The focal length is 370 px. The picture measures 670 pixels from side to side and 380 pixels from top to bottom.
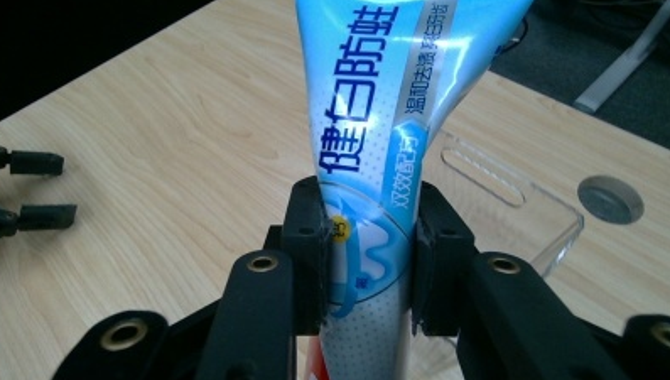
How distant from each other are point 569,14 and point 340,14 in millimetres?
1830

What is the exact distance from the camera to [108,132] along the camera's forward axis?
0.399 meters

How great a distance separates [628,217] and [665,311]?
0.250ft

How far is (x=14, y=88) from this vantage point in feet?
2.073

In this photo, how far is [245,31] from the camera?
1.591 ft

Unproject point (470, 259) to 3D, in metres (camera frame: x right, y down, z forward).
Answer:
(0.028, 0.014, 0.077)

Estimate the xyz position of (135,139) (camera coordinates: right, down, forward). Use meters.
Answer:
(-0.212, -0.054, 0.389)

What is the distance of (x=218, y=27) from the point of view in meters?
0.493

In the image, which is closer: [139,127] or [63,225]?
[63,225]

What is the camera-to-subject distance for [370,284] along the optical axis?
0.085 m

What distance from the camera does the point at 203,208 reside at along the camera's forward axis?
0.332 meters

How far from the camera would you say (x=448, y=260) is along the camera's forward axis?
0.076 meters

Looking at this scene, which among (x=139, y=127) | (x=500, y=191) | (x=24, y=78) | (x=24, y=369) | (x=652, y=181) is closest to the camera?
(x=500, y=191)

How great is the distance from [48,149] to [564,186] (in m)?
0.517

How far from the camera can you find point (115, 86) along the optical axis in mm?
441

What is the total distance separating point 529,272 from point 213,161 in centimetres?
33.5

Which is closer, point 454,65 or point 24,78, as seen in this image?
point 454,65

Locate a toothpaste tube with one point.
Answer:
[380, 152]
